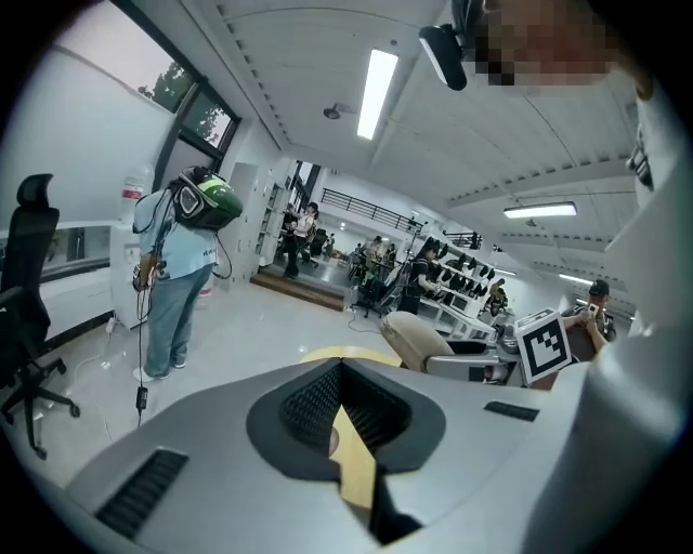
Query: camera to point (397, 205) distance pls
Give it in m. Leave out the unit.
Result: 4.276
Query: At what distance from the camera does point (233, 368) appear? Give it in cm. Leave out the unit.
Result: 105.7
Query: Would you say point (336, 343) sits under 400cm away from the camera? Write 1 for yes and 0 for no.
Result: 1
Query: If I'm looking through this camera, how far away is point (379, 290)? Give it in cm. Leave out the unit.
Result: 316.1
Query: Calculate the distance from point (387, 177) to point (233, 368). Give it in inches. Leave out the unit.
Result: 154.8
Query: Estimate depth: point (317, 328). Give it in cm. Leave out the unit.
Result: 214.1
